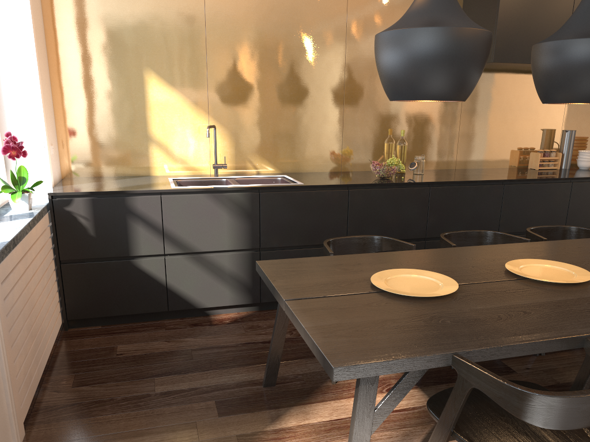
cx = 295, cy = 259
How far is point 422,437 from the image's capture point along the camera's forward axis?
7.34ft

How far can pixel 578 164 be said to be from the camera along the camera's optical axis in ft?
15.2

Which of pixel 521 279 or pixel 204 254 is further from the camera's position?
pixel 204 254

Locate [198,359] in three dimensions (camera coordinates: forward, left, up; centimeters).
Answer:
(290, 55, -57)

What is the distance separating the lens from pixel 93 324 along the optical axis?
333cm

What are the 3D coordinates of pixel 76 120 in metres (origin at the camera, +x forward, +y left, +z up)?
(3.57, 1.53, 0.97)

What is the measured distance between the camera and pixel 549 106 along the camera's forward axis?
4579mm

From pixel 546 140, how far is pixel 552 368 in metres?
2.63

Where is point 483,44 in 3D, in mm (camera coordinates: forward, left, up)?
(1709, -633, 721)

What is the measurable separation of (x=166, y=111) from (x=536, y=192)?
2870 mm

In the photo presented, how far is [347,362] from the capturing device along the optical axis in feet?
4.80

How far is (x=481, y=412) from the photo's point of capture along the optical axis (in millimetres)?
1712

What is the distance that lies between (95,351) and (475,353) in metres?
2.25

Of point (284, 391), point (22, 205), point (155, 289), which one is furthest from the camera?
point (155, 289)

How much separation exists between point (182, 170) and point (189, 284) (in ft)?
3.19

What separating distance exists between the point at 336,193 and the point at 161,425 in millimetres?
1917

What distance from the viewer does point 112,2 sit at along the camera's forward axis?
11.3 ft

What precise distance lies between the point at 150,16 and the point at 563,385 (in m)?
3.46

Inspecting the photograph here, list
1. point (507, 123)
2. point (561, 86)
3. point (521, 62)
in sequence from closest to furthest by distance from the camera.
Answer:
point (561, 86), point (521, 62), point (507, 123)

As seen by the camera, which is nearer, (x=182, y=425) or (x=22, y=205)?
(x=182, y=425)

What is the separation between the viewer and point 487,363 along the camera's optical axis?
2899mm

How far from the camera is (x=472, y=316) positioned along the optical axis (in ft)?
5.91
